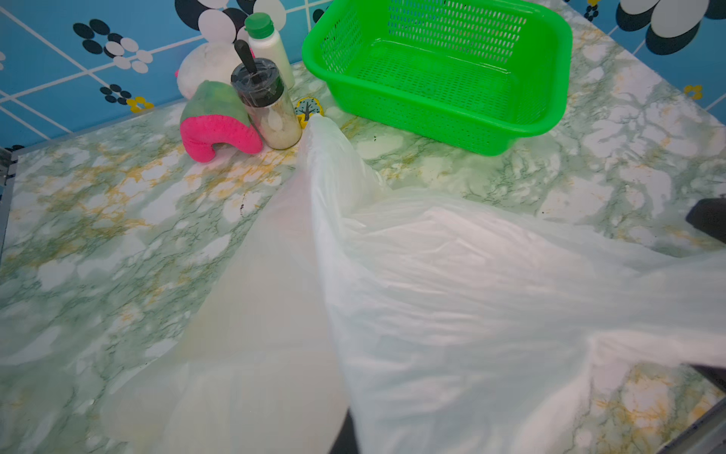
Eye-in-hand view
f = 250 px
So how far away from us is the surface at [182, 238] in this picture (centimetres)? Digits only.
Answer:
36.3
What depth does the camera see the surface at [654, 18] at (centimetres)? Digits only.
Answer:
51.5
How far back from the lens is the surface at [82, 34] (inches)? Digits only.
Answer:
15.1
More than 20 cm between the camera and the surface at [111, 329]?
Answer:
yes
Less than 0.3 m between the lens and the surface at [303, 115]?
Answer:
no
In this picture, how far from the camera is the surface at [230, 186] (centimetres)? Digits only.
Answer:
39.6
